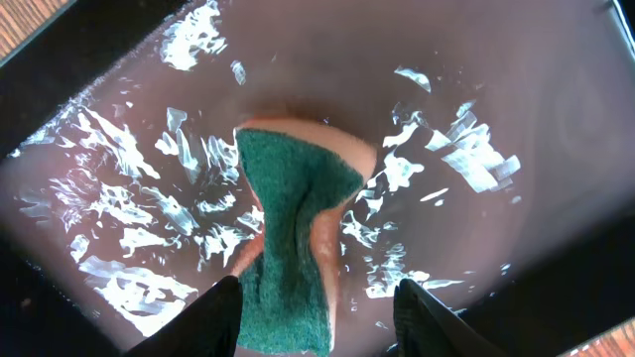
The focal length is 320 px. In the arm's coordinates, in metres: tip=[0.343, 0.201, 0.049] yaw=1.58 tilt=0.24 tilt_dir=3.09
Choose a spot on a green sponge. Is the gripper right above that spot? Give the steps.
Green sponge: pixel (303, 179)
Where the gripper would land: (314, 253)
Error right in the image ≈ -0.005 m
Error up in the image ≈ 0.029 m
Image right, in the arm's axes = (cos(yaw), sin(yaw)) = (cos(1.58), sin(1.58)) = (-0.009, 1.000)
Image up, in the arm's axes = (-sin(yaw), cos(yaw)) = (-1.000, -0.009)
Move = error right × image right + error up × image up = -0.005 × (-0.009, 1.000) + 0.029 × (-1.000, -0.009) = (-0.029, -0.005) m
Target = tip + move = (0.343, 0.201) + (-0.029, -0.005) = (0.314, 0.196) m
Length of the move = √((-0.029)² + (-0.005)²) = 0.029 m
Lined up (within 0.02 m)? 0.029 ≥ 0.02, so no
